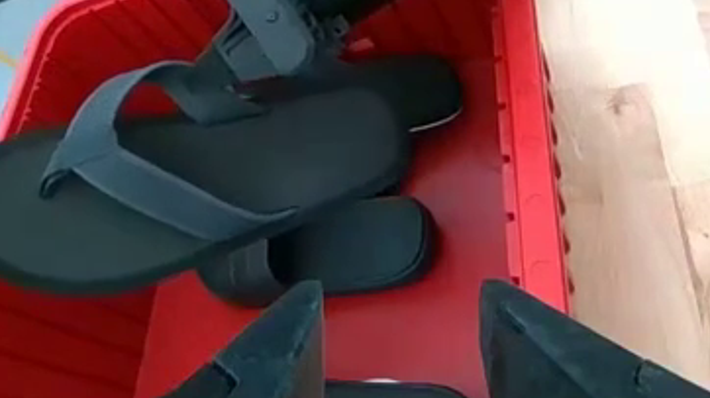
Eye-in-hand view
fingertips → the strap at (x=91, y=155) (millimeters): 299
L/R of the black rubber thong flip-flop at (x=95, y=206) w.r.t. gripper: left
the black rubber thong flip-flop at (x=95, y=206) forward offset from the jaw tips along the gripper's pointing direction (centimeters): 25
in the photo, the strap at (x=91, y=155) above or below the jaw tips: above
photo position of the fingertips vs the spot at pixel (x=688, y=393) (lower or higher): higher
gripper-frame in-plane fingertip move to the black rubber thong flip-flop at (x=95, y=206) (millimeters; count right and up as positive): (-158, -83)
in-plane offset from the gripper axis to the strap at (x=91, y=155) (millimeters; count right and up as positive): (-155, -50)
